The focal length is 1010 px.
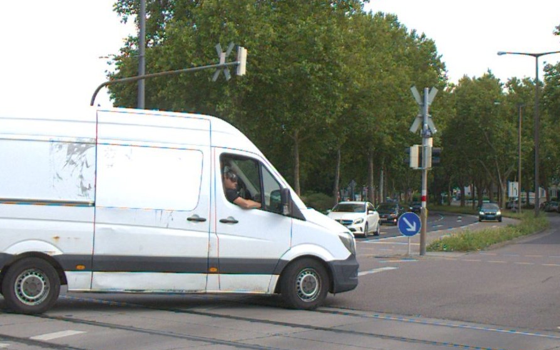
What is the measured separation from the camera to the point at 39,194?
41.4 ft

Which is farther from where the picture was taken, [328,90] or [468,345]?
[328,90]

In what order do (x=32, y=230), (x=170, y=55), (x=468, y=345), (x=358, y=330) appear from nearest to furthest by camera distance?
(x=468, y=345)
(x=358, y=330)
(x=32, y=230)
(x=170, y=55)

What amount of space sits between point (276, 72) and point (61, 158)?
120 feet

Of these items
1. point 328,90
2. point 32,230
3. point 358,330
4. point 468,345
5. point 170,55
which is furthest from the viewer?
point 328,90

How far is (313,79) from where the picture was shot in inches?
1828

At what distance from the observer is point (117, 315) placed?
12.6 m

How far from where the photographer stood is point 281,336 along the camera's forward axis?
1097 centimetres

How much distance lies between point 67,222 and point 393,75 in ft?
202

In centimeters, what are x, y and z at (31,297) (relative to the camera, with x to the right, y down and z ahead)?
(-312, 146, 1264)

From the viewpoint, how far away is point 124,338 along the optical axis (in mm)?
10660

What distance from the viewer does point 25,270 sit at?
12519mm

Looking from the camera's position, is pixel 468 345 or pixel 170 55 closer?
pixel 468 345

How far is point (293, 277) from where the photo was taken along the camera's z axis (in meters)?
13.7

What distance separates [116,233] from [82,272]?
641 mm

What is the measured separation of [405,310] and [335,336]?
2.76 metres

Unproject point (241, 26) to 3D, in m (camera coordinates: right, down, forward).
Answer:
(-1.72, -6.30, 44.99)

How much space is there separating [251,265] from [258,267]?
10cm

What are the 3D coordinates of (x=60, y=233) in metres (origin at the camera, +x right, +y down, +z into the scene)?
(-2.76, 0.70, 12.66)

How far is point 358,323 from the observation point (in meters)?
12.2

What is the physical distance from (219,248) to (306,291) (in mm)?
1386

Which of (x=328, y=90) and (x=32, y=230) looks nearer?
(x=32, y=230)

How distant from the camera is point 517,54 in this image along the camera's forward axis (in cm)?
6927
